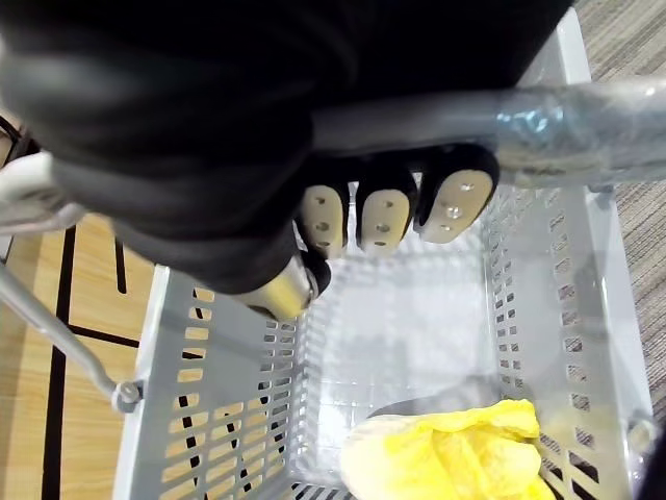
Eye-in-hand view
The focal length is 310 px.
Depth to pixel x=460, y=140, please. Use millimeters. Answer: 72 millimetres, roughly.
Report the point-to-point distance between pixel x=560, y=313 and pixel x=102, y=170. Use millimeters. Answer: Close to 194 millimetres.
How much further away from here is pixel x=636, y=421 than pixel x=547, y=86 (millimeters)? Answer: Close to 45 millimetres.
How far does the camera sit from pixel x=215, y=286 (millimeters)? Answer: It's roughly 78 millimetres from the lens.
Which is the more distant of pixel x=560, y=313 and pixel x=102, y=170? Answer: I think pixel x=560, y=313.
please estimate depth for pixel x=454, y=296
Use millimeters. Answer: Roughly 327 millimetres from the viewpoint.
What's the spatial distance between pixel x=547, y=86 and pixel x=215, y=286 (millimeters)? Answer: Around 88 millimetres.
For the log: distance between pixel x=460, y=140 and pixel x=454, y=296 (millimeters)? Answer: It comes to 283 millimetres.
